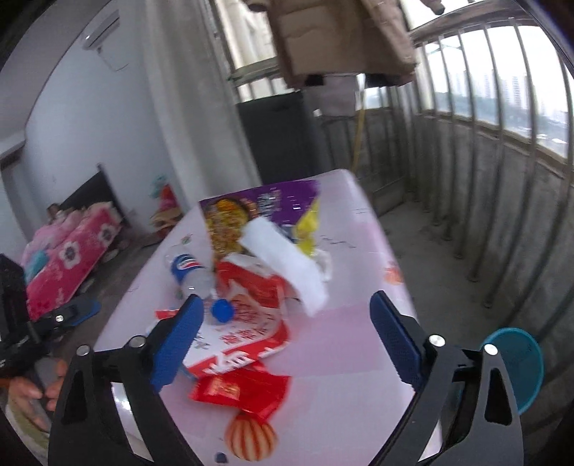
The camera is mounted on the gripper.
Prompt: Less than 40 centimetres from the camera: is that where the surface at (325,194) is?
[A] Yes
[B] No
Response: B

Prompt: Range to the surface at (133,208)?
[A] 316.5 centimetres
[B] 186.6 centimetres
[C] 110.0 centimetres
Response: B

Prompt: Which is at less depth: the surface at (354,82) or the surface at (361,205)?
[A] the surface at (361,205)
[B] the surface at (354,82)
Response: A

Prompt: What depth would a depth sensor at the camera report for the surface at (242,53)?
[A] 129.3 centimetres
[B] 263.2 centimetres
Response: A

